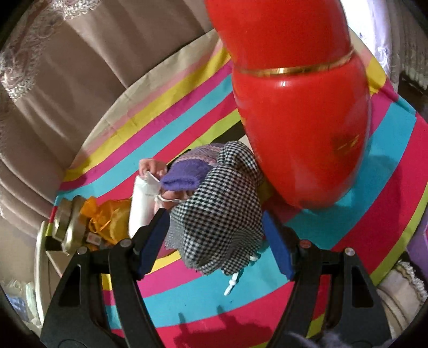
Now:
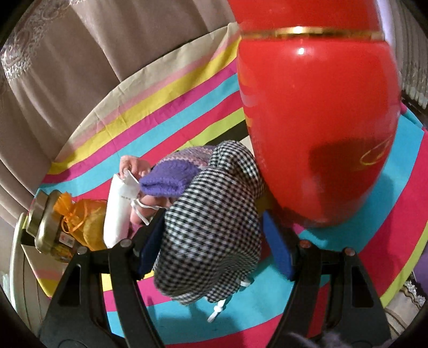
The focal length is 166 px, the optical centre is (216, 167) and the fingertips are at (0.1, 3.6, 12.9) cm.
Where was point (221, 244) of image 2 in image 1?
[231, 225]
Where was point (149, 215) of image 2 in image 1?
[170, 207]
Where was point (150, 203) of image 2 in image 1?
[171, 197]
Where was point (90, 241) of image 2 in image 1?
[116, 237]
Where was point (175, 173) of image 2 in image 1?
[190, 171]
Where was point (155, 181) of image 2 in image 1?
[174, 179]
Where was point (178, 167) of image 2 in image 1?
[192, 165]
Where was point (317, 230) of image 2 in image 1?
[313, 208]
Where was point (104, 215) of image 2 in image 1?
[128, 212]
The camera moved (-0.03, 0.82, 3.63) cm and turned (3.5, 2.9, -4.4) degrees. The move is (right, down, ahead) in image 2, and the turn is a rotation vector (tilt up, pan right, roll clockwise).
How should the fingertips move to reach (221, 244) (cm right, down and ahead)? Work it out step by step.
Match in image 1: (231, 225)
Lens distortion: too large to triangulate
Estimated depth ≈ 8.9 cm
Right of the camera ≈ 0.3 cm
Down from the camera ≈ 4.5 cm
Offset = (right, down, depth) − fingertips = (0.3, 4.5, 8.9) − (0.1, 3.6, 12.9) = (0.2, 0.9, -4.0) cm
Between the fingers? maybe
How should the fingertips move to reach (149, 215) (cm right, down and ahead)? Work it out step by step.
Match in image 1: (170, 207)
Lens distortion: small
Without the rotation = (170, 207) rotated by (-3.5, -2.9, 4.4) degrees = (157, 215)
Parallax in x = 157 − 149 = 8 px, too small to triangulate
Estimated depth ≈ 17.3 cm
Right of the camera ≈ -7.7 cm
Down from the camera ≈ 5.5 cm
Offset = (right, down, depth) − fingertips = (-7.7, 5.5, 17.3) − (0.1, 3.6, 12.9) = (-7.8, 1.9, 4.4) cm
Between the fingers? no
